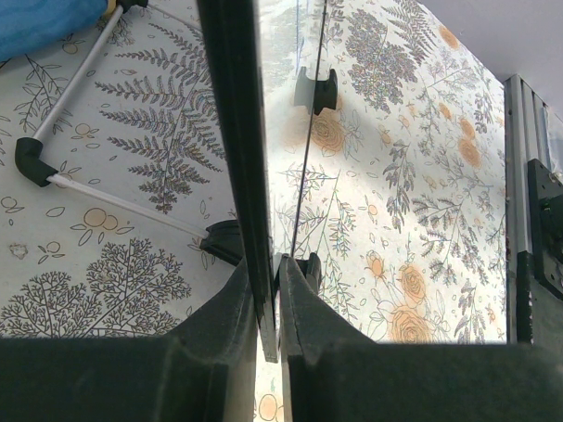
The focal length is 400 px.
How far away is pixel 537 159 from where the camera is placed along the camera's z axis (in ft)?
1.732

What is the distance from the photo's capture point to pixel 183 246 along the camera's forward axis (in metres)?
0.218

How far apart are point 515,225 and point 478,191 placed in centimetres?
6.5

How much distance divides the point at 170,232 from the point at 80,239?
45 millimetres

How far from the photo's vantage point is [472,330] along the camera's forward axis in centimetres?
32.5

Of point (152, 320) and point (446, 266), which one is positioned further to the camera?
point (446, 266)

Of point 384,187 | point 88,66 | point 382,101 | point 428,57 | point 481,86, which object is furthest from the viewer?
point 481,86

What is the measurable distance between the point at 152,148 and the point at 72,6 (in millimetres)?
89

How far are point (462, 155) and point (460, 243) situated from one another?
12.4 cm

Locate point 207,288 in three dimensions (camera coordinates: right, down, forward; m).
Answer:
(-0.040, 0.042, 0.216)

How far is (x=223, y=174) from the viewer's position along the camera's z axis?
25.4cm

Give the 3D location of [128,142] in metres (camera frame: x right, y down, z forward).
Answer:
(-0.088, -0.039, 0.227)

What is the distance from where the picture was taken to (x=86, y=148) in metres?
0.211

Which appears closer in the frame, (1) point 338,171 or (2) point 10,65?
(2) point 10,65

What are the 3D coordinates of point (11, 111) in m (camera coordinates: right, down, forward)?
(-0.136, -0.050, 0.198)

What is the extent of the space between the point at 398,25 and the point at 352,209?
31.1 cm

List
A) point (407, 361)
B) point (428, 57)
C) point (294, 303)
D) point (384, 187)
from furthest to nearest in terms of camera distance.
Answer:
point (428, 57)
point (384, 187)
point (294, 303)
point (407, 361)

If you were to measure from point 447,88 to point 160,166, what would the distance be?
1.328 ft

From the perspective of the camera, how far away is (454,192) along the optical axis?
40.1cm

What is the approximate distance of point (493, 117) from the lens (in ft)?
1.783

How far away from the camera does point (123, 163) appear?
0.720 ft

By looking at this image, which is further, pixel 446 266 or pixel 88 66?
pixel 446 266

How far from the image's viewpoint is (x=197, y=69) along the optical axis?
0.917 ft
